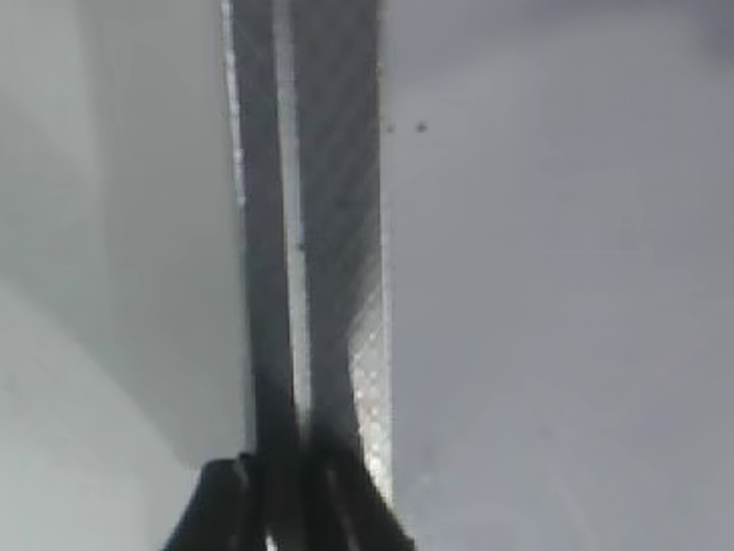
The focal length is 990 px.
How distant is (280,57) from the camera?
11.3 centimetres

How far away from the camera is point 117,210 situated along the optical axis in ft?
0.407

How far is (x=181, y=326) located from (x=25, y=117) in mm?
34

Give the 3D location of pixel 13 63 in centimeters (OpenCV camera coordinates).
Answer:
(-4.2, -2.5, 11.6)

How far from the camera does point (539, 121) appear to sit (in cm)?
12.8

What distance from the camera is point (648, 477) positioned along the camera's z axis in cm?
15.1

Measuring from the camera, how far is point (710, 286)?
142 mm

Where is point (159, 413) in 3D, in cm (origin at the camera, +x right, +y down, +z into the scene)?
(-2.9, 1.9, 13.6)

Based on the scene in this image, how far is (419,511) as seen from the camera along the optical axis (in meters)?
0.143

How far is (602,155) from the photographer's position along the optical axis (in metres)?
0.132

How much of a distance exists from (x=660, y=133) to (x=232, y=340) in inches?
2.44

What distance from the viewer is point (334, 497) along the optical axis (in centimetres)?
10.4

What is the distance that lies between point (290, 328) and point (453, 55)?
3.9cm

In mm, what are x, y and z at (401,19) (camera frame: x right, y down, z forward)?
(4, -31, 120)

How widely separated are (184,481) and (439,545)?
38 mm

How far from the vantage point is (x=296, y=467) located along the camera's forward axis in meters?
0.121

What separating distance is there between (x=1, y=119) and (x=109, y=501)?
0.057 m

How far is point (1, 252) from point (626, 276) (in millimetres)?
84
